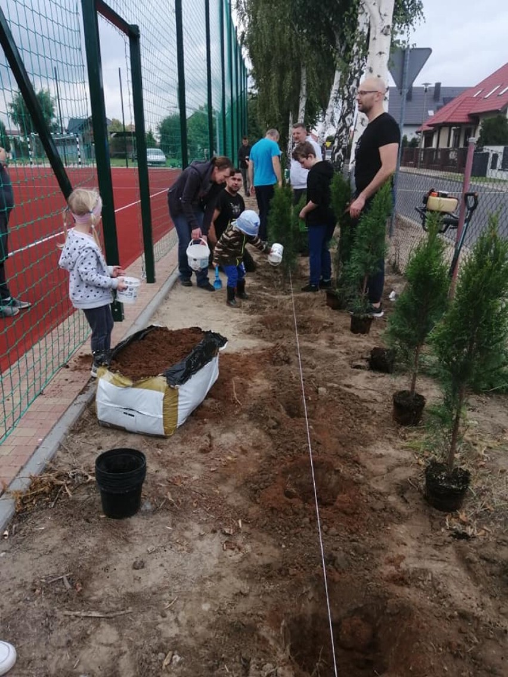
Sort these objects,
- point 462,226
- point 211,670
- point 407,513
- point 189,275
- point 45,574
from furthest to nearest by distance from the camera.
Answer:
point 189,275 > point 462,226 > point 407,513 > point 45,574 > point 211,670

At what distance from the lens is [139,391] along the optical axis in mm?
3416

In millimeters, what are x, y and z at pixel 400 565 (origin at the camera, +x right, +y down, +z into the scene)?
(684, 1056, 2484)

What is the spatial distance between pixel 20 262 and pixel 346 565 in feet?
26.3

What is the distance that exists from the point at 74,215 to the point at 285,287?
4.08m

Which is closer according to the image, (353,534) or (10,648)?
(10,648)

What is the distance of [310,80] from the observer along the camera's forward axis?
1988cm

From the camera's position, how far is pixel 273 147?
29.6ft

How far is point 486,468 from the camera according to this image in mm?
3289

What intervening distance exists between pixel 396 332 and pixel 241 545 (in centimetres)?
191

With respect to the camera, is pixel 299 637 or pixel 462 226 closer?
pixel 299 637

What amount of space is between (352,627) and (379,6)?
7.20 meters

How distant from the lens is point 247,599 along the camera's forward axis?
226 centimetres

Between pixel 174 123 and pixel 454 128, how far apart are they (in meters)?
40.6

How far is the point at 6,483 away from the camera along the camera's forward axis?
9.67 ft

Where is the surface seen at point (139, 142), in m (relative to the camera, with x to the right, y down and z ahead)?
(-1.42, -2.44, 6.62)

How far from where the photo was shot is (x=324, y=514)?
2799mm

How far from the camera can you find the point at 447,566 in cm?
249

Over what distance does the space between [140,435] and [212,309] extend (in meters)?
3.06

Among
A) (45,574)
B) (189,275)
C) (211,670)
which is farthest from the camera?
(189,275)

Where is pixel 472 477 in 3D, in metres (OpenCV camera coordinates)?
(1.29, 0.82, 3.16)

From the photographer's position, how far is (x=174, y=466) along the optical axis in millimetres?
3223

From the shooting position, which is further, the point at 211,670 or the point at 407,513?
the point at 407,513
